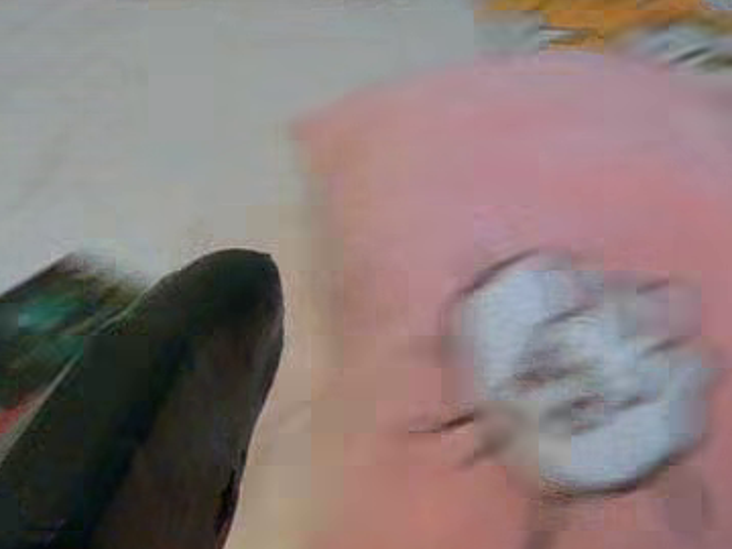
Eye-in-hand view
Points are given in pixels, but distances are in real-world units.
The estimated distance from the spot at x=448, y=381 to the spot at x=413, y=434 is 2 centimetres.
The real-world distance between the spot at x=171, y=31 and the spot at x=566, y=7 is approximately 49 centimetres.
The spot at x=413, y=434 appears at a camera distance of 23 centimetres.
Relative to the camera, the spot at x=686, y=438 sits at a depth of 21 centimetres.
